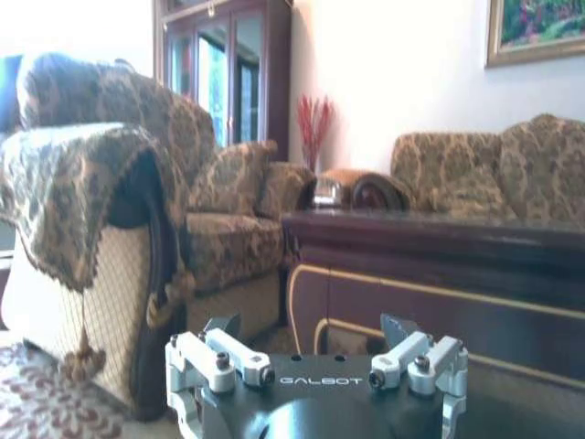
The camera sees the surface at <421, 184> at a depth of 2.18 metres.
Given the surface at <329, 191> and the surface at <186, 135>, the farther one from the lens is the surface at <329, 191>.
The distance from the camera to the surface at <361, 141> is 2.69 metres.
